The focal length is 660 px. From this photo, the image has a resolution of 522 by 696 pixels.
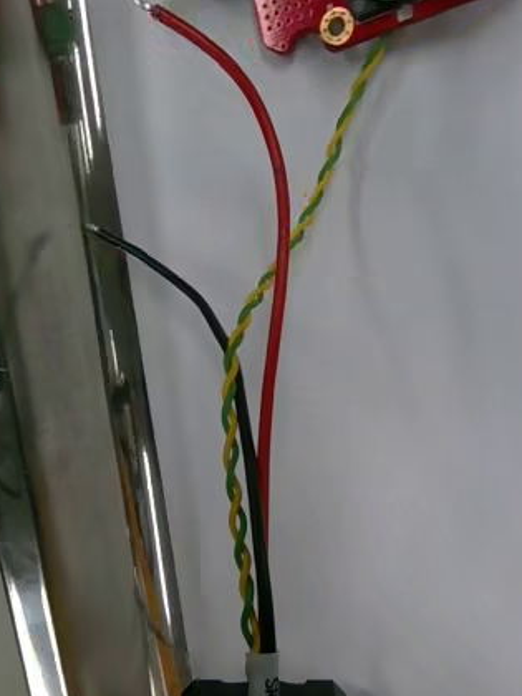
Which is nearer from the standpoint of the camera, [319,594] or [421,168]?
[421,168]

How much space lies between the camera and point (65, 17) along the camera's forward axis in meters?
0.134

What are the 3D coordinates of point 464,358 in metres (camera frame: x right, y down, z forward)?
(0.041, 0.002, 0.131)

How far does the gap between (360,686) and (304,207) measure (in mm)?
114

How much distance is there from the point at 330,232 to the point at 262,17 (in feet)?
0.137

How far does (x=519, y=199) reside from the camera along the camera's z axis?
0.123 m

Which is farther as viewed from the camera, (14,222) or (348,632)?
(348,632)

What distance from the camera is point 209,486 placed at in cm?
15.4

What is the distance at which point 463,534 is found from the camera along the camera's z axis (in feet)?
0.458

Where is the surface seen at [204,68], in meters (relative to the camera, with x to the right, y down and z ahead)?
(-0.011, -0.055, 0.133)

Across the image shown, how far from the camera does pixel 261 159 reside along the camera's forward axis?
13.4cm

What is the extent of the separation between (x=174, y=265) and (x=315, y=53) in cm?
5.1

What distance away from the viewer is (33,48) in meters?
0.128

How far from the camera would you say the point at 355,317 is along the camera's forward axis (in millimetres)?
135

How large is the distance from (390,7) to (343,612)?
4.98 inches

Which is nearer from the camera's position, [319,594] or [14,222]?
[14,222]

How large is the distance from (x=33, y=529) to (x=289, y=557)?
2.28 inches

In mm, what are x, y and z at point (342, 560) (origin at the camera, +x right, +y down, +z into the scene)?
(19, 49, 149)

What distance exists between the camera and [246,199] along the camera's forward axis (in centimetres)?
13.6

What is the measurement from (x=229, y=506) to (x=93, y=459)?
1.33 inches

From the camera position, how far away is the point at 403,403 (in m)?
0.137
